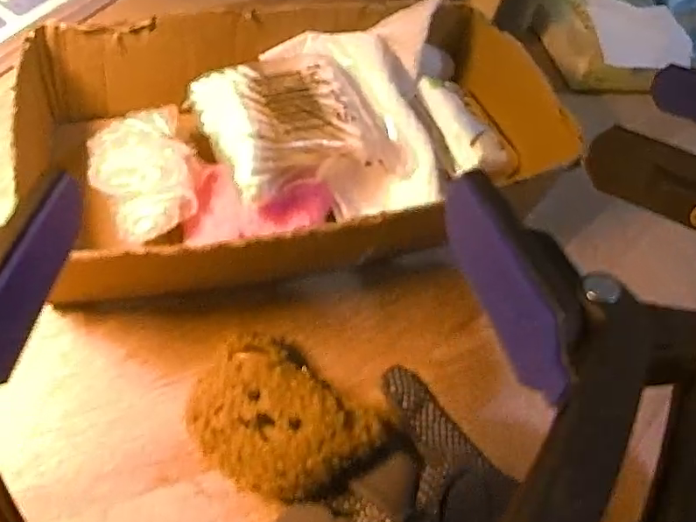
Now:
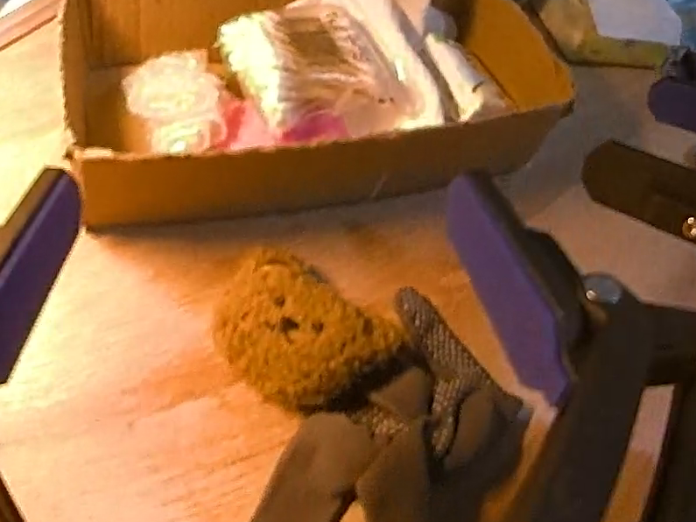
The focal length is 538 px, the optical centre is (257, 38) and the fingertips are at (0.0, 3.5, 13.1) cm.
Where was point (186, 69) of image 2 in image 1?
[152, 137]
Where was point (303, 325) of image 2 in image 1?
[279, 422]
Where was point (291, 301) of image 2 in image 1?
[266, 395]
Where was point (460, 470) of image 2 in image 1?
out of view
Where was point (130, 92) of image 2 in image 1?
[91, 163]
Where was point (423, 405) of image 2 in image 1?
[406, 499]
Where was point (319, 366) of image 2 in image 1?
[295, 465]
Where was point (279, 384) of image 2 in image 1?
[254, 480]
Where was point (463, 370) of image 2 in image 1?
[453, 452]
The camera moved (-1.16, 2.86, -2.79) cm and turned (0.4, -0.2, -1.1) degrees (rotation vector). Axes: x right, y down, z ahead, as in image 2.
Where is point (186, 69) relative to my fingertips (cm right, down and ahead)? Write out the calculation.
Same point in image 1: (152, 137)
Lens distortion: small
Corrected for the turn = (152, 137) rotated by (-0.4, 0.2, 1.1) degrees = (152, 139)
Parallax in y = 139 - 69 = 70 px
Pixels from centre = 139 - 38 = 101 px
Depth = (focal length · move down - pixels from centre · move ahead) / parallax = (538 · 2.86 - 101 · (-2.79)) / 70 = (1538.68 - (-281.79)) / 70 = 1820.47 / 70 = 26.0 cm
Right of the camera = (x - centre x) · depth / focal length = (186 - 257) · 26.0 / 538 = -3.4 cm
Down from the camera = (y - centre y) · depth / focal length = (69 - 38) · 26.0 / 538 = 1.5 cm
Offset = (right, down, depth) - fingertips = (-3.4, 1.5, 26.0) - (0.0, 3.5, 13.1) = (-3.4, -2.0, 12.9) cm
Between the fingers? no
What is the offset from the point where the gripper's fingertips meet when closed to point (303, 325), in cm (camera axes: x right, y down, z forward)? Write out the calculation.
Same point in image 1: (279, 422)
Lens distortion: too large to triangulate
Estimated depth ≈ 18.2 cm
Right of the camera ≈ 1.7 cm
Down from the camera ≈ 10.8 cm
Offset = (right, down, depth) - fingertips = (1.7, 10.8, 18.2) - (0.0, 3.5, 13.1) = (1.7, 7.3, 5.1) cm
Between the fingers? no
